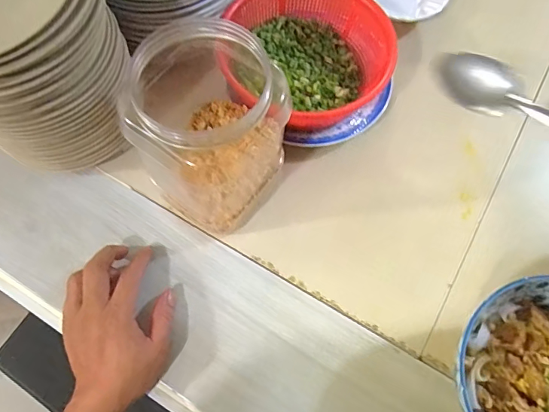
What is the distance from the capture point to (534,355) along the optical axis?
0.38 m

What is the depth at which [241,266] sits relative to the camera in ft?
1.44

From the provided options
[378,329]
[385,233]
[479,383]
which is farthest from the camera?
[385,233]

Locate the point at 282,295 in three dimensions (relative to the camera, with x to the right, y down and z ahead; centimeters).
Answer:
(0.8, 9.0, 42.5)

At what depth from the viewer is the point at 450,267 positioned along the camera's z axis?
1.478 feet

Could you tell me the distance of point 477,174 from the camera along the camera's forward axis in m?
0.48

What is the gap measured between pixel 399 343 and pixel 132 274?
10.62 inches

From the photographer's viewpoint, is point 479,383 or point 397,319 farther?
point 397,319

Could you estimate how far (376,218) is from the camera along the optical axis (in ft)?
1.55

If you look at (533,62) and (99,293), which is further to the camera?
(533,62)

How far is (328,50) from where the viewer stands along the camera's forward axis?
1.711ft

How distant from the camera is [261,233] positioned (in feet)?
1.50

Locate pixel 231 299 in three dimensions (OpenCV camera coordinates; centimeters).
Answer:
(-4.4, 9.4, 42.2)

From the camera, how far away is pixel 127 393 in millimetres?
366

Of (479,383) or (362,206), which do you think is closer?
(479,383)

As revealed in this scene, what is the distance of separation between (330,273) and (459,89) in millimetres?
214

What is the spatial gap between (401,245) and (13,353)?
2.380ft

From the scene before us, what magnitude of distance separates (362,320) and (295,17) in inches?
14.32

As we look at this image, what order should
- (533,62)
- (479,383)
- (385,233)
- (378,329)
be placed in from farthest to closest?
(533,62) > (385,233) > (378,329) > (479,383)

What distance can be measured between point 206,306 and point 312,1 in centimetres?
37.5

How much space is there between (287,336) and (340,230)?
0.13 metres

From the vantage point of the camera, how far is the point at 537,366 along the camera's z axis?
0.37 m

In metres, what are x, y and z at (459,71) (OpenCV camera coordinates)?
(0.135, -0.099, 0.322)
